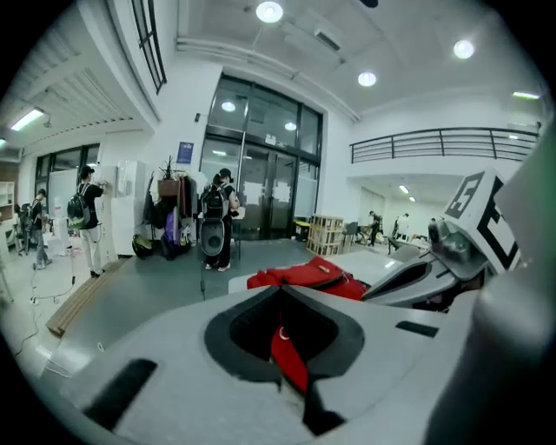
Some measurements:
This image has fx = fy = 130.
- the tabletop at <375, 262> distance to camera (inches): 30.5
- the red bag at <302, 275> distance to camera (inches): 13.1
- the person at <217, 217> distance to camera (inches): 62.2
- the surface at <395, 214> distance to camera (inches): 206.7
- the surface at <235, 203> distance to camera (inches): 67.9
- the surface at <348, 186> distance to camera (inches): 177.5
